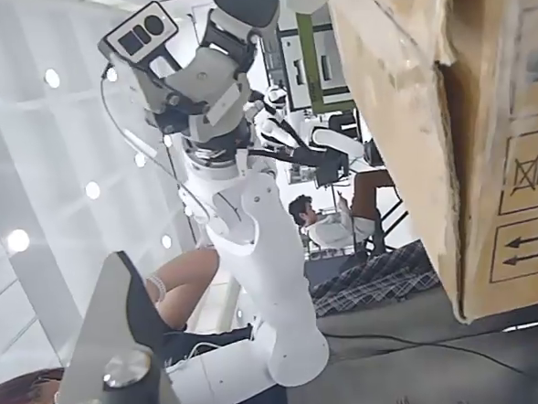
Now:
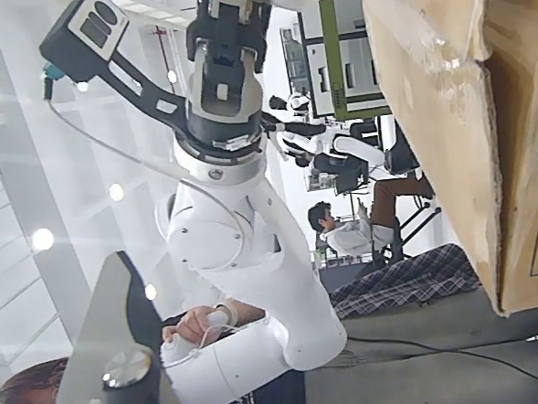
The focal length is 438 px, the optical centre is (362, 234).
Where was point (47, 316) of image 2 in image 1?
[26, 320]
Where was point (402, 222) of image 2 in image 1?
[383, 214]
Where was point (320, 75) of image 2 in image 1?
[295, 67]
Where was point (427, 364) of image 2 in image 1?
[407, 358]
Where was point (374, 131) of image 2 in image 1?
[353, 123]
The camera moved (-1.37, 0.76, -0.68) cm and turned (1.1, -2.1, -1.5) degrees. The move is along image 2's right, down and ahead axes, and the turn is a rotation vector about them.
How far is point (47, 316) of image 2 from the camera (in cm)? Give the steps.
Same point in image 1: (26, 320)
Lens distortion: too large to triangulate
Depth ≈ 469.1 cm
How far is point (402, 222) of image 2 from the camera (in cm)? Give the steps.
Same point in image 1: (383, 214)
Lens distortion: small
Corrected for the turn = (383, 214) rotated by (-1.1, 2.1, 1.5) degrees = (400, 223)
Shift in x = 400 - 402 = -2 px, too small to triangulate
Depth ≈ 392.8 cm
